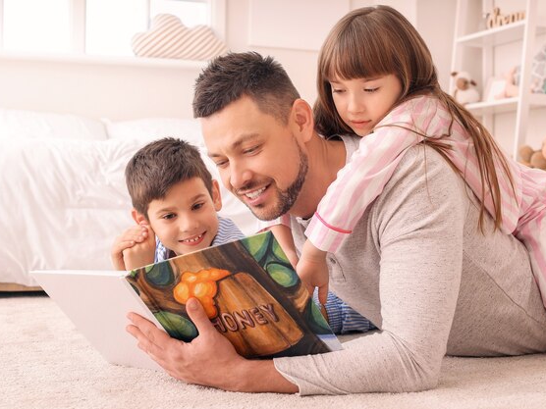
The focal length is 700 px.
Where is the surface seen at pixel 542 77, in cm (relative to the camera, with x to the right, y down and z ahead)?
(147, -69, 382)

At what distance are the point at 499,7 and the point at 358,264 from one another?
3536 mm

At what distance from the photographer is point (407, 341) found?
1035 mm

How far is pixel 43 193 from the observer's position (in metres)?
2.48

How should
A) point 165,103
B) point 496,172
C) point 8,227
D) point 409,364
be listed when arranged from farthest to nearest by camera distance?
point 165,103
point 8,227
point 496,172
point 409,364

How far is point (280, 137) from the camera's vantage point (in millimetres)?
1225

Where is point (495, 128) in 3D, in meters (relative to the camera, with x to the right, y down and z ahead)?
(1.40, -0.48, 4.40)

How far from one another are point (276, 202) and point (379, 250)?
0.20m

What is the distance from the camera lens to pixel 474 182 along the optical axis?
1.20 meters

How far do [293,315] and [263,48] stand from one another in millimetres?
3548

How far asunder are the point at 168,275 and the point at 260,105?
36cm

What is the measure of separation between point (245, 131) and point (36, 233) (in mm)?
1500

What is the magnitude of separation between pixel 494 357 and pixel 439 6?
360cm

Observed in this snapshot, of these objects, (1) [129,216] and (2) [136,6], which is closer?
(1) [129,216]

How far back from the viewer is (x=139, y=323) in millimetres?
1128

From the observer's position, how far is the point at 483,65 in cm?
448

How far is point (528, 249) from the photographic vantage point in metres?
1.34

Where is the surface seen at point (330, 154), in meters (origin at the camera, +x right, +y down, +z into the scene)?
(0.11, -0.10, 1.38)

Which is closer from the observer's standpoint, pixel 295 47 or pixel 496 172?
pixel 496 172

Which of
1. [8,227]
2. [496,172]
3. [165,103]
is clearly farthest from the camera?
[165,103]

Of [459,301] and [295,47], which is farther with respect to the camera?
[295,47]

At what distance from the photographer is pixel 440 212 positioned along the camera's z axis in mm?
1077

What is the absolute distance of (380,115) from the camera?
1360mm
